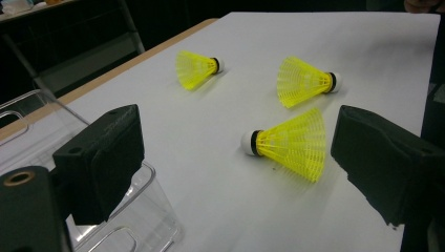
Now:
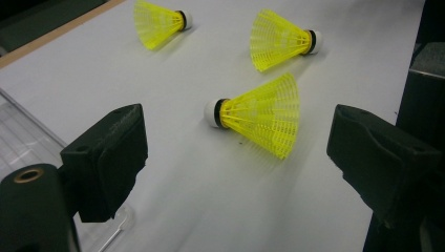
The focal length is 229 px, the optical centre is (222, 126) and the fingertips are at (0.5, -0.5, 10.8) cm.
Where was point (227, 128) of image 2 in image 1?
[261, 156]
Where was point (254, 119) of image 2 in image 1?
[287, 145]
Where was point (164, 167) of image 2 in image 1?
[206, 189]
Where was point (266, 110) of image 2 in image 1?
[297, 138]
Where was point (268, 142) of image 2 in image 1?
[301, 165]
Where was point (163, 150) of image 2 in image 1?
[204, 175]
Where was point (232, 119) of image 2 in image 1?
[267, 146]
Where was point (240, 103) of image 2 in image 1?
[274, 134]
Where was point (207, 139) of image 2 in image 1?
[243, 165]
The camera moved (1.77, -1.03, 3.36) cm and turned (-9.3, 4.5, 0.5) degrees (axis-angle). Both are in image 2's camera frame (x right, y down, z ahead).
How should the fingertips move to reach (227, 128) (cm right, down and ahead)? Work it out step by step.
Same point in image 1: (261, 156)
Lens distortion: small
Corrected for the turn = (261, 156) rotated by (9.3, -4.5, -0.5) degrees = (243, 118)
Shift in x = 243 - 227 = 16 px
Pixels from centre = 243 - 222 = 21 px
Depth = (focal length · move right - pixels from centre · move ahead) / shift = (229 · 1.77 - 21 · 3.36) / 16 = (405.33 - 70.56) / 16 = 334.77 / 16 = 20.9 cm
Right of the camera = (x - centre x) · depth / focal length = (227 - 222) · 20.9 / 229 = 0.5 cm
Down from the camera = (y - centre y) · depth / focal length = (128 - 126) · 20.9 / 229 = 0.2 cm
From the fingertips = (right, down, depth) - fingertips = (0.5, 0.2, 20.9) - (0.5, -0.5, 10.8) = (0.0, 0.7, 10.1) cm
If I closed now, would that point be between the fingertips? no
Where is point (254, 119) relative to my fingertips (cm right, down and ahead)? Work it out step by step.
Same point in image 1: (287, 145)
Lens distortion: small
Corrected for the turn = (287, 145) rotated by (9.3, -4.5, -0.5) degrees = (268, 107)
Shift in x = 268 - 254 = 14 px
Pixels from centre = 268 - 222 = 46 px
Depth = (focal length · move right - pixels from centre · move ahead) / shift = (229 · 1.77 - 46 · 3.36) / 14 = (405.33 - 154.56) / 14 = 250.77 / 14 = 17.9 cm
Right of the camera = (x - centre x) · depth / focal length = (254 - 222) · 17.9 / 229 = 2.5 cm
Down from the camera = (y - centre y) · depth / focal length = (119 - 126) · 17.9 / 229 = -0.5 cm
From the fingertips = (right, down, depth) - fingertips = (2.5, -0.5, 17.9) - (0.5, -0.5, 10.8) = (2.0, 0.0, 7.1) cm
If I closed now, would that point be between the fingertips? no
